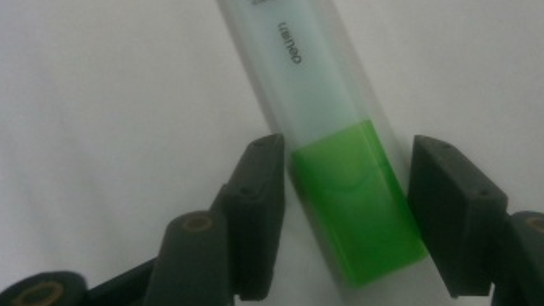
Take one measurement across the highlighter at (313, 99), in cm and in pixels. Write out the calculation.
True size ~ 3.4 cm
Edges: (266, 120), (363, 79)
Size in the image = sqrt((363 - 266)**2 + (120 - 79)**2) = 105 px
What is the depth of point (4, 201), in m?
0.112
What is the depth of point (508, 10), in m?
0.116
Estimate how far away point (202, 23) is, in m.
0.116
